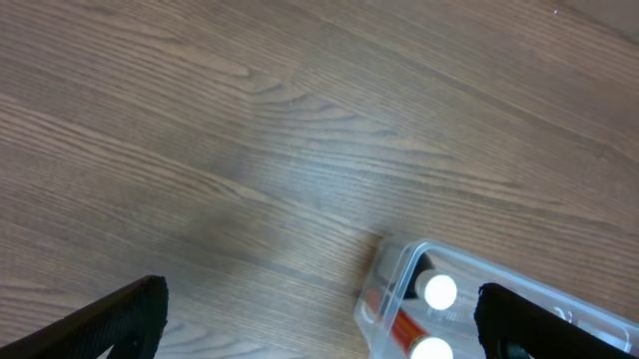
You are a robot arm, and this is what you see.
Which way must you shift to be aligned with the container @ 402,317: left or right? right
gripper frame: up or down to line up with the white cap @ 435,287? down
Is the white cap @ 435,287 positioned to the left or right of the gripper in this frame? right
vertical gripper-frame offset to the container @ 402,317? 17.0 centimetres down
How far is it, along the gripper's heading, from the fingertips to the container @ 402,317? about 13.9 centimetres
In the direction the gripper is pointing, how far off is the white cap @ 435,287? about 13.6 centimetres
